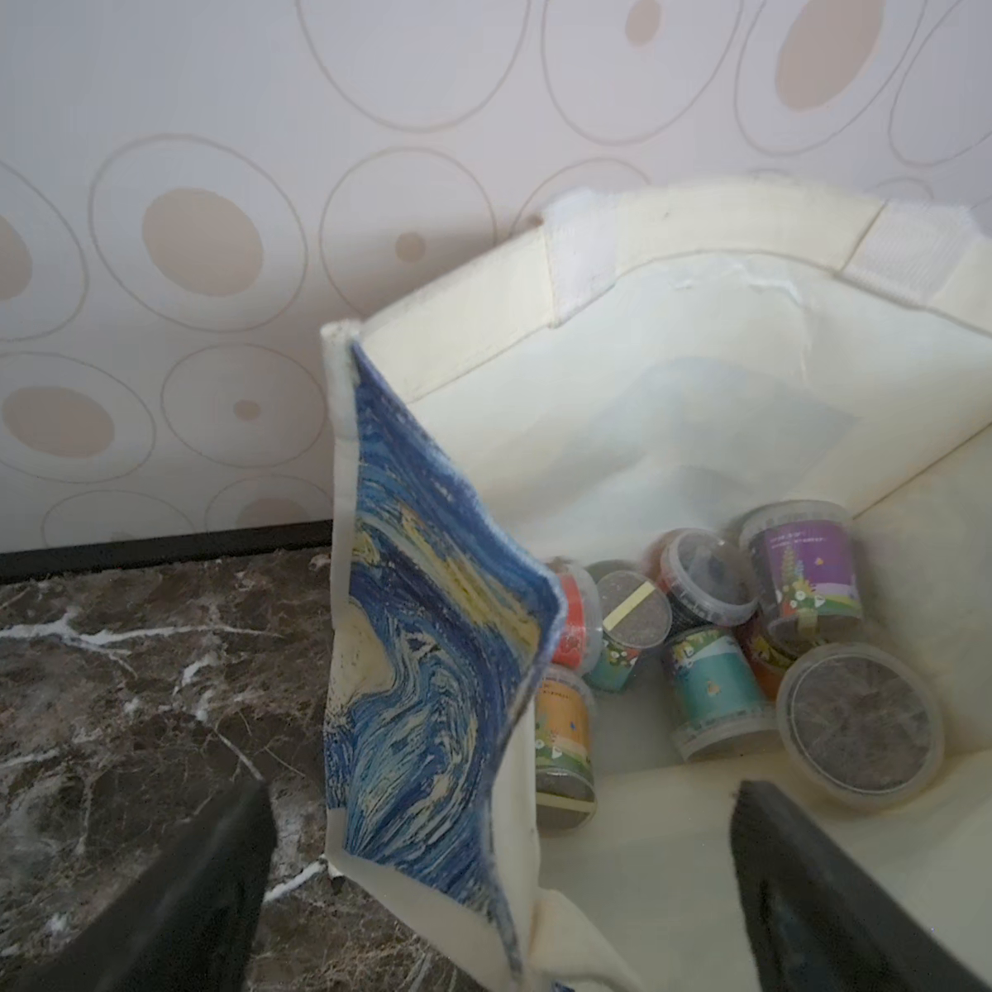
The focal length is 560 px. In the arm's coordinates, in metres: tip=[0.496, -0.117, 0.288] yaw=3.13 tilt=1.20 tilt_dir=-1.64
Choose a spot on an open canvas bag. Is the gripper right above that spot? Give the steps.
Open canvas bag: at (702, 412)
Where the gripper would land: (434, 953)
Gap right in the image ≈ 0.121 m
Gap up in the image ≈ 0.205 m
Image right, in the arm's axes = (cos(yaw), sin(yaw)) = (cos(3.13), sin(3.13)) = (-1.000, 0.012)
Image up, in the arm's axes = (-sin(yaw), cos(yaw)) = (-0.012, -1.000)
Move = gap right × image right + gap up × image up = 0.121 × (-1.000, 0.012) + 0.205 × (-0.012, -1.000) = (-0.123, -0.204) m
Target = tip + move = (0.496, -0.117) + (-0.123, -0.204) = (0.373, -0.321) m
Length of the move = √((-0.123)² + (-0.204)²) = 0.238 m
Lined up (within 0.02 m)? 0.238 ≥ 0.02, so no
